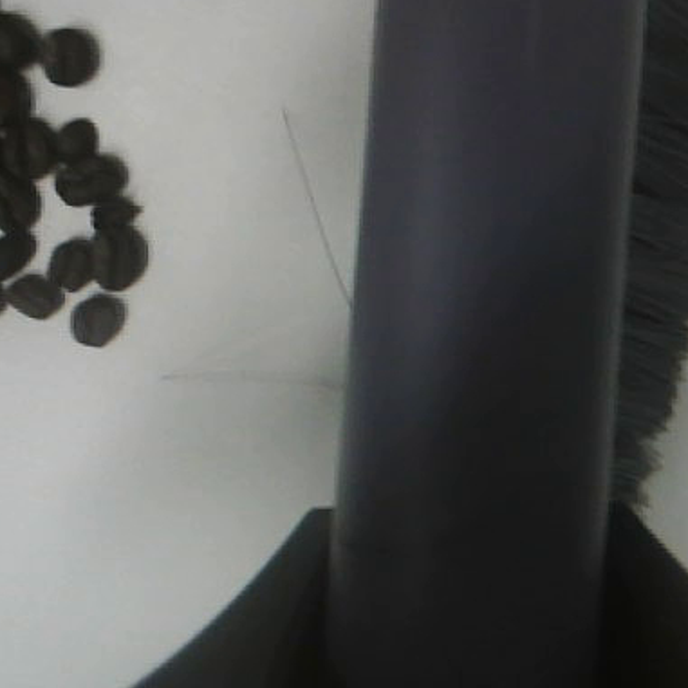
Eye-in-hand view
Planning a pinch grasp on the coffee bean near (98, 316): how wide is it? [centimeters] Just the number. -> 1.0
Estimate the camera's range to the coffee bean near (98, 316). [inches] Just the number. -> 6.3
